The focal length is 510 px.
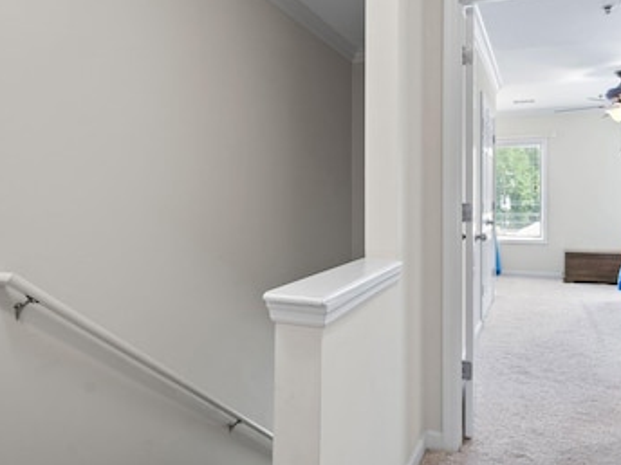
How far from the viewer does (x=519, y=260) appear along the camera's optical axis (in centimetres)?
802

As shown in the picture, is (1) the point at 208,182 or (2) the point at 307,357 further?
(1) the point at 208,182

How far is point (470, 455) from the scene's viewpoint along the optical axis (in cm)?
224

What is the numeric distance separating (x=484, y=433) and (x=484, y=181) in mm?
2533

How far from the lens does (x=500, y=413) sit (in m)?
2.71

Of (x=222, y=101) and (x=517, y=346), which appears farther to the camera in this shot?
(x=517, y=346)

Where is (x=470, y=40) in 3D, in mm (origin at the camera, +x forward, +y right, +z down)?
(2409, 780, -940)

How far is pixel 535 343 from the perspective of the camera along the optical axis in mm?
4121

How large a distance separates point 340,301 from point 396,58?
0.98m

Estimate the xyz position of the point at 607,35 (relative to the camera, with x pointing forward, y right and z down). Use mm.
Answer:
(4106, 2487, -1660)

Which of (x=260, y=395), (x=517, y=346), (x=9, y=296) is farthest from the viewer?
(x=517, y=346)

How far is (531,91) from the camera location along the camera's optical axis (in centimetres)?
632

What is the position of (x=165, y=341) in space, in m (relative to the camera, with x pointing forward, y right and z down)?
(2.42, -0.67, 0.50)

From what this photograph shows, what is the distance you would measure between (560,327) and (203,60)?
12.9 feet

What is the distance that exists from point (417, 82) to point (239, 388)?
2.00 metres

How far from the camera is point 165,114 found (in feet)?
7.79

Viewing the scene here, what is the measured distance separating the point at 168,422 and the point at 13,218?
1.21 meters

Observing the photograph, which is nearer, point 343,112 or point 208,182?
point 208,182

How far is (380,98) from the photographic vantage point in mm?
1784

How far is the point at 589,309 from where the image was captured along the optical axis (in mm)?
5429

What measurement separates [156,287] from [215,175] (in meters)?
0.71

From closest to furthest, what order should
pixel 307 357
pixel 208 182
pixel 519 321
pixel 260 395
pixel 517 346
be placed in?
1. pixel 307 357
2. pixel 208 182
3. pixel 260 395
4. pixel 517 346
5. pixel 519 321

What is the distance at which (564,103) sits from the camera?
706cm
